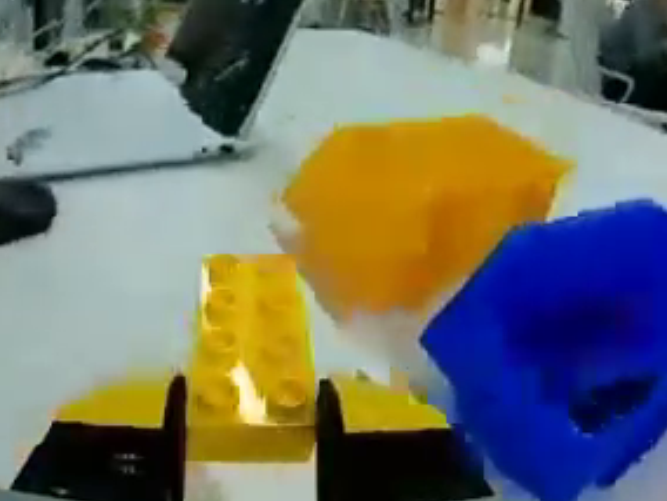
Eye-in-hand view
Q: How far would I have to move to get from the surface at column 228, row 45 to the surface at column 449, row 69 in a straight line? Tell me briefly.
A: It comes to 654 mm.
Q: How much distance separates the camera from the surface at column 170, row 210? Tell me briefly.
A: That's 370 mm.
Q: Estimate the distance between the camera and the surface at column 358, row 34. Tell me briefly.
A: Close to 1392 mm.
Q: Identify whichever of the surface at column 348, row 311 and the surface at column 228, row 45 lies farther from the camera. Tell me briefly.
A: The more distant is the surface at column 228, row 45.
Q: please estimate depth for the surface at column 449, row 69
Tell me briefly.
A: 1016 mm from the camera.
Q: Checking: how far is the surface at column 494, row 229 from my camera right now? Tell me briefly.
A: Roughly 300 mm from the viewpoint.
Q: how far away is the surface at column 224, row 224 from the camera in this shot
Tell me briefly.
A: That's 362 mm.
Q: How much is the distance from the surface at column 358, row 34 to the surface at column 494, row 229? Tell me briefly.
A: Roughly 1261 mm.
